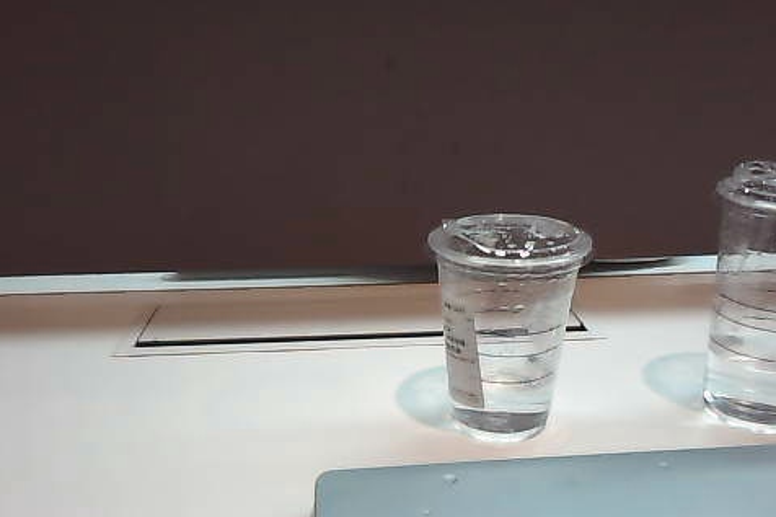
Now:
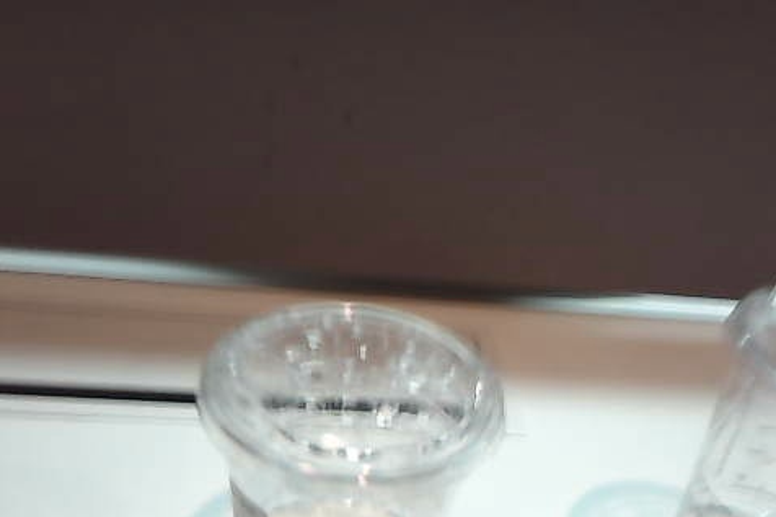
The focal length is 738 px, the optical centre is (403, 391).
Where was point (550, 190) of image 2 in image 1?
[598, 183]
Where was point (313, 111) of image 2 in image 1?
[430, 149]
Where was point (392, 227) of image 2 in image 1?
hidden
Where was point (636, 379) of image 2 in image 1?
[682, 305]
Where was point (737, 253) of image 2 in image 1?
hidden
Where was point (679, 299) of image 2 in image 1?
[707, 255]
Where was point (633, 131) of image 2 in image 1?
[651, 133]
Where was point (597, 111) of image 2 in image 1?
[623, 123]
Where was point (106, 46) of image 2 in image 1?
[297, 124]
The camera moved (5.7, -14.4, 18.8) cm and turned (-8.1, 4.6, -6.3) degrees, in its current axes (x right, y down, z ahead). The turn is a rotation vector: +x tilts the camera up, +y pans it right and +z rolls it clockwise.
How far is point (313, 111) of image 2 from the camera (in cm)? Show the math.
Match in image 1: (430, 149)
Lens distortion: small
Without the rotation = (430, 149) rotated by (8.1, -4.6, 6.3) degrees = (404, 29)
Disparity in x = 404 − 313 = 91 px
Pixels from centre = 404 − 403 = 1 px
Depth = (focal length × move right − pixels from centre × move ahead) ÷ disparity = (738 × 5.7 − 1 × 18.8) ÷ 91 = (4206.6 − 18.8) ÷ 91 = 4187.8 ÷ 91 = 46.0 cm
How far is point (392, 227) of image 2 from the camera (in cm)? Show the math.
Match in image 1: hidden, so can't triangulate
Depth by eye ≈ 52.0 cm
